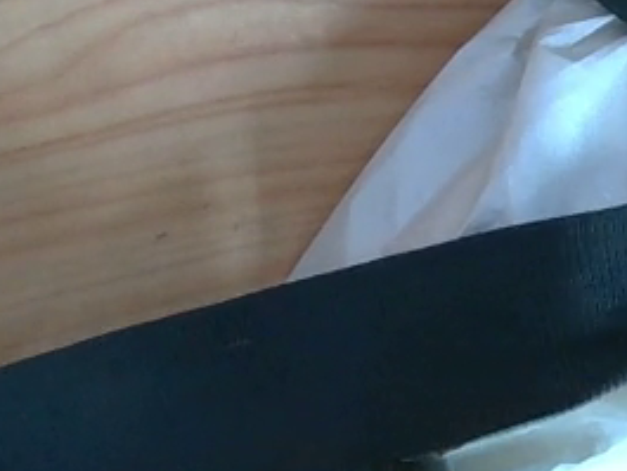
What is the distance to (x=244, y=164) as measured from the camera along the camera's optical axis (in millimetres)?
143

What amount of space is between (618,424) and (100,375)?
2.78 inches

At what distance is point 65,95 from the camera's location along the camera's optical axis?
0.433ft

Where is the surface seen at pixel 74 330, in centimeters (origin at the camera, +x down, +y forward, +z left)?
(1.3, 14.5, 3.3)

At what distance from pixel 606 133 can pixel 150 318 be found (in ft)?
0.22

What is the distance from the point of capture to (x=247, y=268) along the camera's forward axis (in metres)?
0.15

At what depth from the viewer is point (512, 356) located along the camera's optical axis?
12.7 cm

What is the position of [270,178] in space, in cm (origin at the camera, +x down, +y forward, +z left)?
(-0.8, 14.4, 0.6)

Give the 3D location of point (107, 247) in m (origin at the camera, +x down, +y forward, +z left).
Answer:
(0.002, 0.142, 0.027)

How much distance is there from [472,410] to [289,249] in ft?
0.12

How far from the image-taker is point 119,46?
0.431 ft

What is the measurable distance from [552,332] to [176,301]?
5.4cm

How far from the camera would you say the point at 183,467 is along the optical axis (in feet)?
0.47

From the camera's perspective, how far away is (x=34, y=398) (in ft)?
0.46

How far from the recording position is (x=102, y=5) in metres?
0.13

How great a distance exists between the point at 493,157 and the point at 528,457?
4.2 cm

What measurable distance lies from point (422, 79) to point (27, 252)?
0.191ft

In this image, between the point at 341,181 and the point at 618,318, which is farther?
the point at 341,181

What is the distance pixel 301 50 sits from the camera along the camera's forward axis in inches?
5.45
